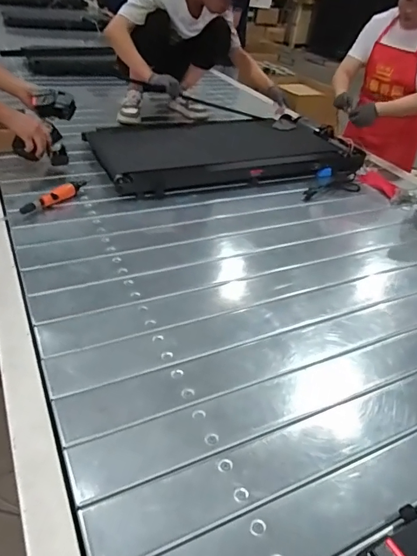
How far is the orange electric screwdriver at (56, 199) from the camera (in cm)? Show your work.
Edges: (19, 211), (86, 183)
Actual span across the view ≈ 22.3 cm
Apparent span = sqrt((86 - 19)^2 + (211 - 183)^2) = 73 px
Focal length ≈ 430 px
Depth = focal length * actual span / apparent span = 430 * 22.3 / 73 = 131.4 cm
